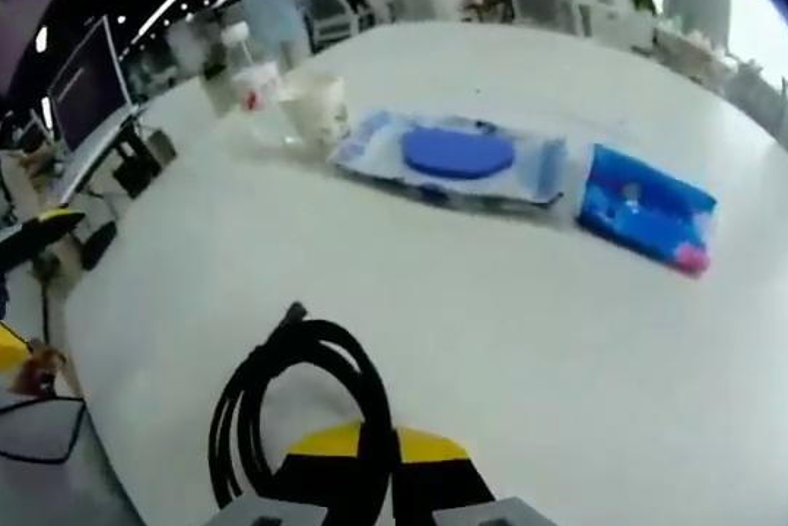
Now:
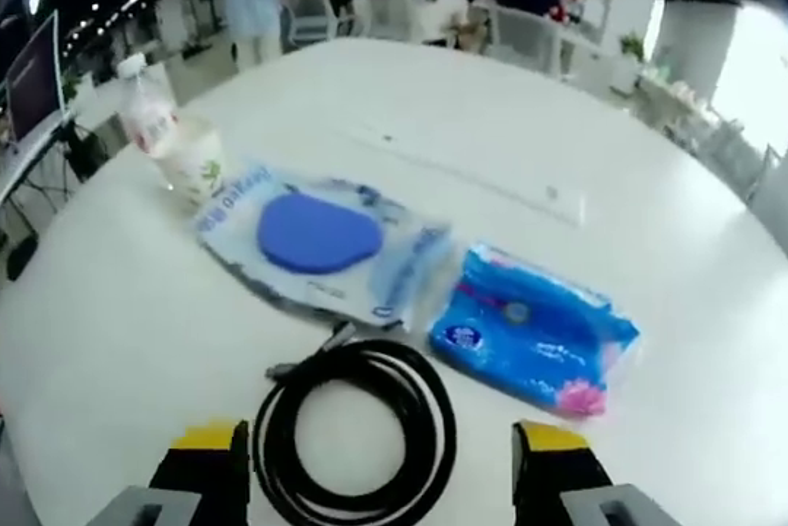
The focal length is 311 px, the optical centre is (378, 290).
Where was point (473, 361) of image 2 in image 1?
[614, 228]
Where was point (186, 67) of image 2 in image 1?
[210, 86]
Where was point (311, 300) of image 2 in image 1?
[480, 192]
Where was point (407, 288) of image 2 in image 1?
[552, 180]
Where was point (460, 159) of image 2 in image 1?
[544, 102]
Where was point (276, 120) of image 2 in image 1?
[366, 87]
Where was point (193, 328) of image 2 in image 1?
[359, 236]
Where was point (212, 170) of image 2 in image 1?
[343, 112]
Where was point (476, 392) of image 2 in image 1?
[621, 253]
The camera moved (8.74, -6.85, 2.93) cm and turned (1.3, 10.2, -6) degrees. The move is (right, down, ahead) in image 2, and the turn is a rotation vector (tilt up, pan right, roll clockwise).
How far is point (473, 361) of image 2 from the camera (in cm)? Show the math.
Same point in image 1: (614, 228)
Lens distortion: too large to triangulate
Estimated depth ≈ 17.7 cm
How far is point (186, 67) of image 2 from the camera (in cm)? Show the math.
Same point in image 1: (210, 86)
Lens distortion: too large to triangulate
Estimated depth ≈ 295.6 cm
